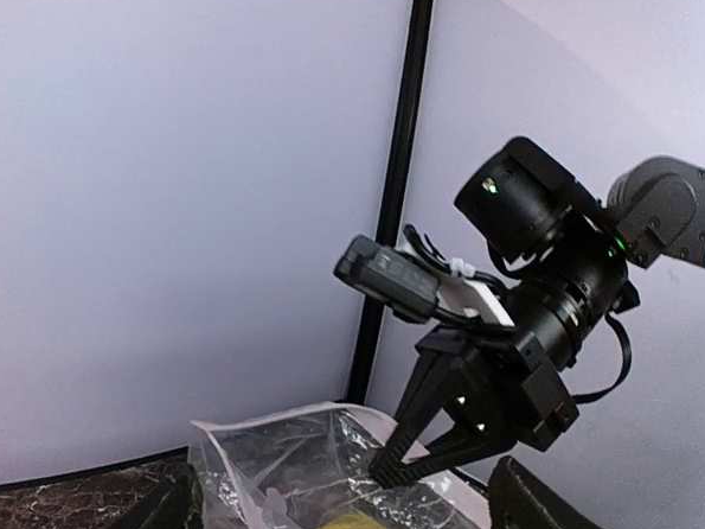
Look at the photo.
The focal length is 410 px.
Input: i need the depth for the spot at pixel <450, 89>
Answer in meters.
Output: The camera is separated from the spot at pixel <450, 89> by 0.680 m.
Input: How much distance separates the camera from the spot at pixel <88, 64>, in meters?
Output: From the lens, the spot at pixel <88, 64> is about 0.359 m away.
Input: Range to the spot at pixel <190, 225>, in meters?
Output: As far as I can tell, the spot at pixel <190, 225> is 0.508 m from the camera.
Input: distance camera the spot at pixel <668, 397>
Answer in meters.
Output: Looking through the camera, the spot at pixel <668, 397> is about 0.437 m away.
